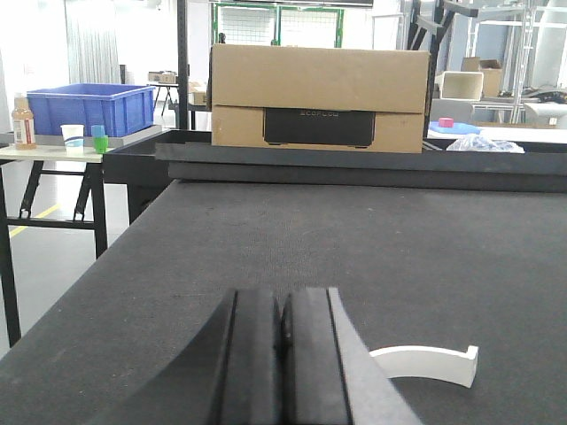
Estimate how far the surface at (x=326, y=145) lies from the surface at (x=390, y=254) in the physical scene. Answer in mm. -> Best guess: 394 millimeters.
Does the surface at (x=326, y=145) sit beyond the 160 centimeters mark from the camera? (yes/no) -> no
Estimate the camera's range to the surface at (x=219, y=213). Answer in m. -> About 0.76 meters from the camera.
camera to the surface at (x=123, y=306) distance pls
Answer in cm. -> Estimated at 46 centimeters.
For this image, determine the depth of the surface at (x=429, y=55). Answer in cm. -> It's about 93 centimeters away.
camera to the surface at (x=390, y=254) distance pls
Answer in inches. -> Looks like 24 inches.
